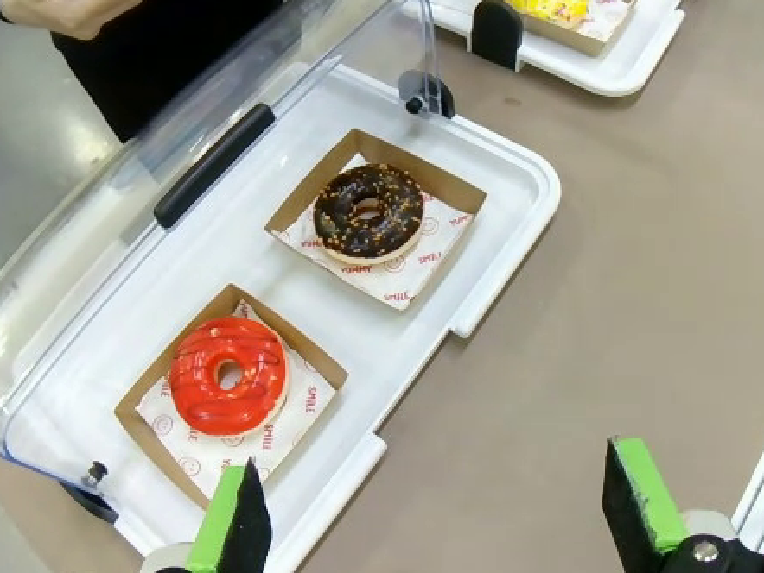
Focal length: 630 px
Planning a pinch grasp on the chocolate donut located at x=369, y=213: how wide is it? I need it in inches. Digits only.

4

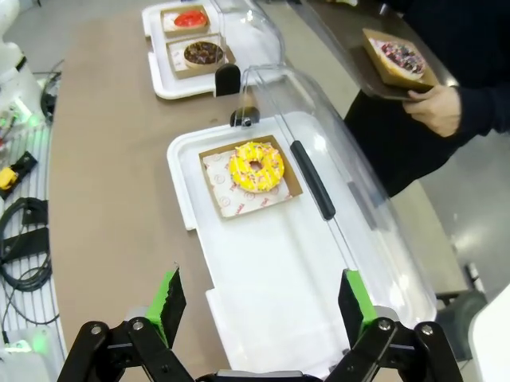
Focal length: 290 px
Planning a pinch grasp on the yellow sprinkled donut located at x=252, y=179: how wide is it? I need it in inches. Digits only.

4

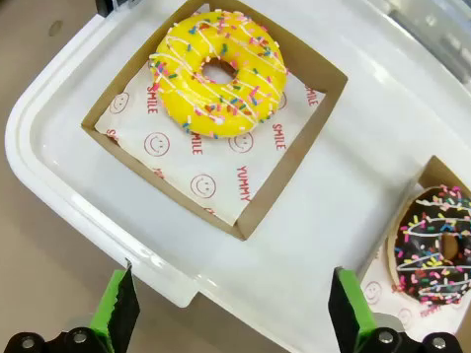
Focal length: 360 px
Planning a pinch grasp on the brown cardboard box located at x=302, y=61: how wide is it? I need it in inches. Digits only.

5

